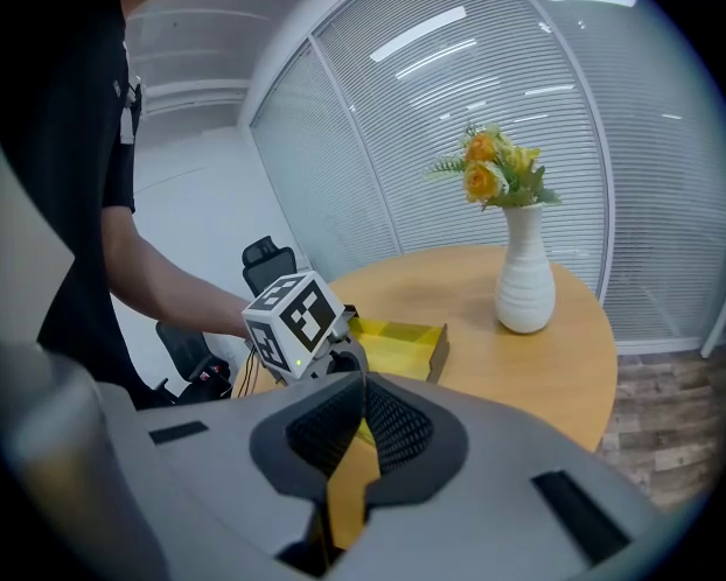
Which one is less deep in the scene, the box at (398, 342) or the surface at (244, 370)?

the box at (398, 342)

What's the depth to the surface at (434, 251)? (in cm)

77.4 centimeters

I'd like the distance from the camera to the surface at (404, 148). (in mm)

738 millimeters

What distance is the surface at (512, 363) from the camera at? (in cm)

20.1 centimeters

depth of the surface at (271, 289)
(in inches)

7.2 inches

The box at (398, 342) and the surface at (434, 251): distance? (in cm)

58.3 centimeters

